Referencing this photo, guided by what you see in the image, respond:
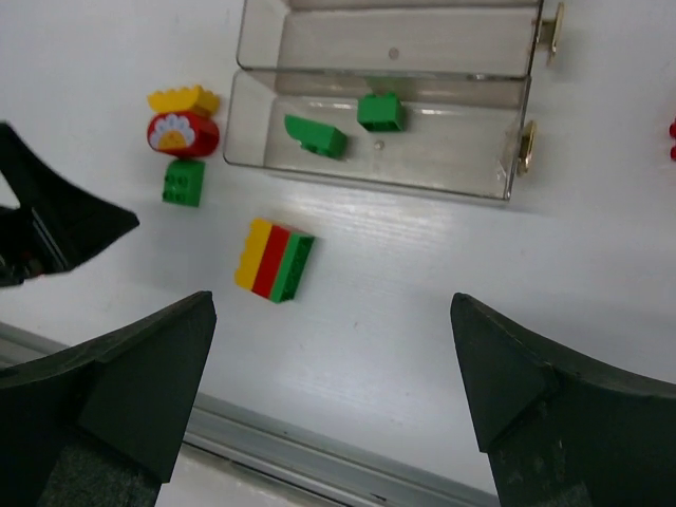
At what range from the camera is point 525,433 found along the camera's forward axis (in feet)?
0.286

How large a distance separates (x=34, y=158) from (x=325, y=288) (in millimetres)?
235

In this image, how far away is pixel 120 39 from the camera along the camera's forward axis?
1.502 feet

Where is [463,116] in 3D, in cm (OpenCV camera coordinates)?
(9.4, -10.8, 33.4)

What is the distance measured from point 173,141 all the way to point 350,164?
6.80 inches

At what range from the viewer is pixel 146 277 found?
1.465ft

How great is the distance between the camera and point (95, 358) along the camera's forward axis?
0.278 ft

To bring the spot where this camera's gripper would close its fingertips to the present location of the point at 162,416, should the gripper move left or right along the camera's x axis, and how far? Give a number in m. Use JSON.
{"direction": "left", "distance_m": 0.043}

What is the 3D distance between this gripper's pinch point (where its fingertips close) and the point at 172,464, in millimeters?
69

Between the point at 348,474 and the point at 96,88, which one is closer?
the point at 348,474

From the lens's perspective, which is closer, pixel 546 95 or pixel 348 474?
pixel 546 95

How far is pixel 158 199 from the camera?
44.0 centimetres

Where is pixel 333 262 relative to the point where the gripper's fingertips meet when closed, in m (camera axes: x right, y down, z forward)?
(-0.007, -0.008, 0.226)

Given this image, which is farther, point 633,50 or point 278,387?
point 278,387

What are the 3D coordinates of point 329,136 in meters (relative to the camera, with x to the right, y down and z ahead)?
(-0.015, -0.093, 0.338)

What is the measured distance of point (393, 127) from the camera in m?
0.344

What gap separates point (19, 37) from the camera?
1.686 feet

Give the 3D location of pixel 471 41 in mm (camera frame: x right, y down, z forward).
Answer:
(101, -169, 334)

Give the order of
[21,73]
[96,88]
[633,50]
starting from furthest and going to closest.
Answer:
[21,73], [96,88], [633,50]

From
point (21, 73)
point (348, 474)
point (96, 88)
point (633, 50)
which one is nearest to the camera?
point (633, 50)

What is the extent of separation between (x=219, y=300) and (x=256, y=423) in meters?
0.126

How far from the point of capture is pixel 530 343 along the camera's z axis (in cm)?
9.6

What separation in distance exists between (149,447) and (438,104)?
1.043ft

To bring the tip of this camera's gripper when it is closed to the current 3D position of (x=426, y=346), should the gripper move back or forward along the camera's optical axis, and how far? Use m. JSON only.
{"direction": "forward", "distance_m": 0.198}

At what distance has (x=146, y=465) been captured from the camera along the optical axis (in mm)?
101

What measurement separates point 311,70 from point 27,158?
0.205m

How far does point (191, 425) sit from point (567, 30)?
0.500m
